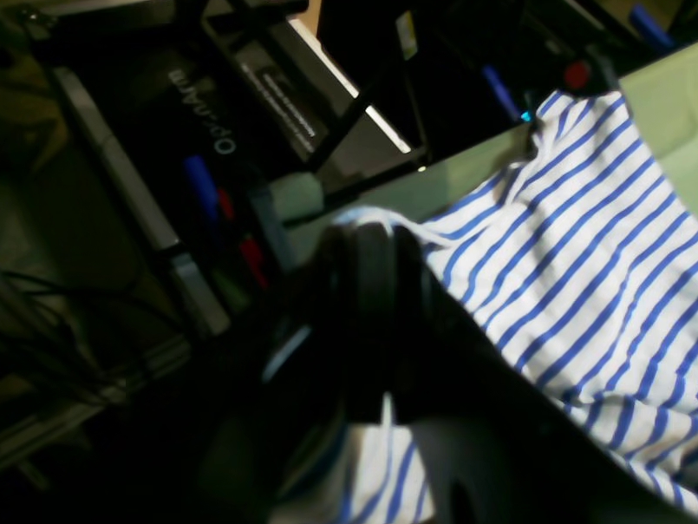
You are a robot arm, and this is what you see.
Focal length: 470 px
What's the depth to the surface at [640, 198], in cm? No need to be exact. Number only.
37
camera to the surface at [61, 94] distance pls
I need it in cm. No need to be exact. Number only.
97
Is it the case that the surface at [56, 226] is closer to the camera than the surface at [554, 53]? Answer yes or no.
no
